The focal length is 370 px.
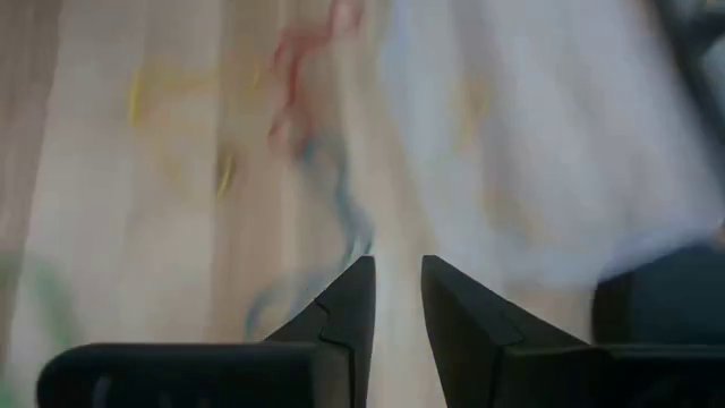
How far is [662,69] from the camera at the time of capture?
0.340 m

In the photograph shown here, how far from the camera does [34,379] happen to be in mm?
166

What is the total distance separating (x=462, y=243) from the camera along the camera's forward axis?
238 mm

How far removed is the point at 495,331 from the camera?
2.51 inches

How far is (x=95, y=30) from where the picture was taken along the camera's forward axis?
219mm

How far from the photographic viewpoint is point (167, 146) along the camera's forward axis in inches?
8.26

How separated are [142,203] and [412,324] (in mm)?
165

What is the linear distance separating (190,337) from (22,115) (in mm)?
150

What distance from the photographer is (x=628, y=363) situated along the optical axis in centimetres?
3.6

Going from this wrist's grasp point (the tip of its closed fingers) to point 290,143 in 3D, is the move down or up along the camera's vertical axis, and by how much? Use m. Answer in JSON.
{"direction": "up", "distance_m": 0.057}

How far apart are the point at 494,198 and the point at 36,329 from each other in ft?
0.866

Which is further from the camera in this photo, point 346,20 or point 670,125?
point 670,125

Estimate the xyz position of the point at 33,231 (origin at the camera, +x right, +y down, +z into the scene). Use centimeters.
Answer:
(-16.5, 1.3, 18.2)

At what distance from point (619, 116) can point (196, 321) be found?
351 mm

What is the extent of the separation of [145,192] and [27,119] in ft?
0.237

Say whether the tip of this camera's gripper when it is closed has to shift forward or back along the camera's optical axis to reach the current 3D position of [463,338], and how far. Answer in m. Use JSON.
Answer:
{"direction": "back", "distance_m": 0.036}

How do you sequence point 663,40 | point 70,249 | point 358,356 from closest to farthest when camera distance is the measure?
point 358,356 → point 70,249 → point 663,40

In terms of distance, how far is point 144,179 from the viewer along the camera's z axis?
0.661 feet

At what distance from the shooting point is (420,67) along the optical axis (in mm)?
271

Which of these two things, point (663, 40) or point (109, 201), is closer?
point (109, 201)

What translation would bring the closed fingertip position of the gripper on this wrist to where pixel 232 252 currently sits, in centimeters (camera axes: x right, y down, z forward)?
(-8.3, 0.7, 9.3)

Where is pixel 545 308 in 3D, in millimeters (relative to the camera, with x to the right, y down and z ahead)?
(118, 67, 240)

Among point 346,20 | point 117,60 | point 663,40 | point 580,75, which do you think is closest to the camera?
point 117,60

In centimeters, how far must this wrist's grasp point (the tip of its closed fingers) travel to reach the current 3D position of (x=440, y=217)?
13.7

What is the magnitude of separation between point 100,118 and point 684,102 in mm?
463

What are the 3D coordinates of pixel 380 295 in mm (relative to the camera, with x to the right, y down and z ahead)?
(9, 52, 216)

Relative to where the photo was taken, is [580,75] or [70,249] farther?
[580,75]
